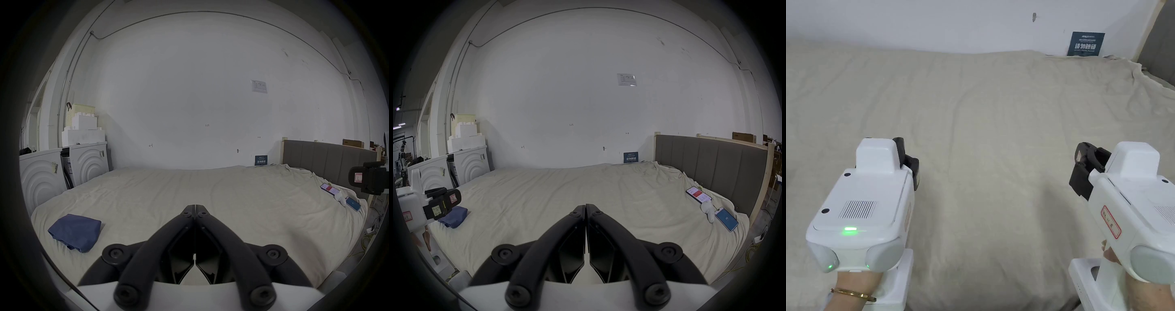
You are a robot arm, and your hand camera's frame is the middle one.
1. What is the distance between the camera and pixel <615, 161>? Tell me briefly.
I'd estimate 1.3 metres.
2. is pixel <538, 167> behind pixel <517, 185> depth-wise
yes
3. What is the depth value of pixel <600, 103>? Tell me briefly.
1.2 metres, roughly.
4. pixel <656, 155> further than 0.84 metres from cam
yes
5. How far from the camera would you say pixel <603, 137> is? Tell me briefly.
Roughly 1.2 metres.
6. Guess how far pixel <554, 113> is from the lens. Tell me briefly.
Approximately 1.2 metres.
